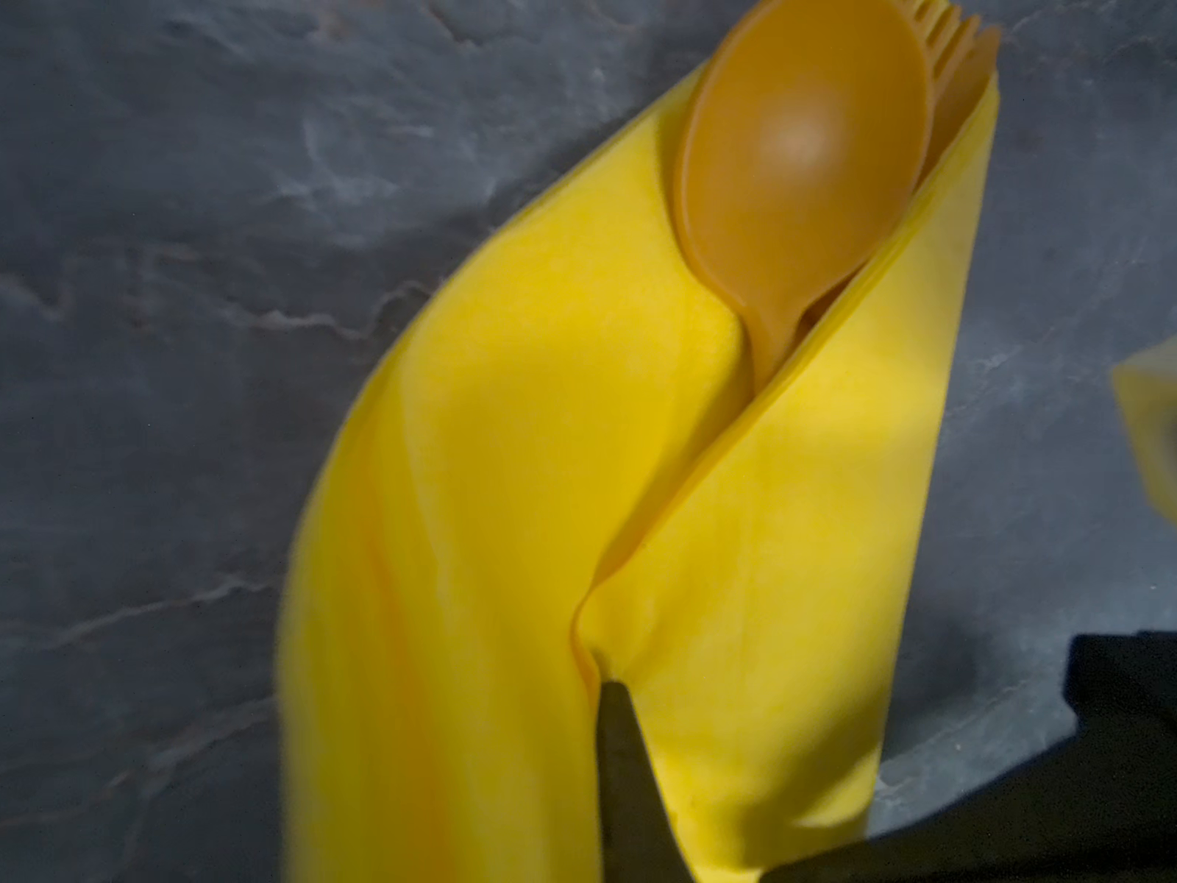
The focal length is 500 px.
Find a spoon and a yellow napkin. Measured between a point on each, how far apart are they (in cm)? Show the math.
Spoon: at (799, 160), depth ≈ 8.2 cm
Yellow napkin: at (730, 583), depth ≈ 9.5 cm
Offset across the image ≈ 6.9 cm
Depth offset = 9.5 - 8.2 = 1.3 cm
Total distance = √(offset across the image² + depth offset²) = √(6.9² + 1.3²) = 7.0 cm
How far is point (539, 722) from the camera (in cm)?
8.0
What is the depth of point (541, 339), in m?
0.08
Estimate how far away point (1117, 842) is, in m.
0.08
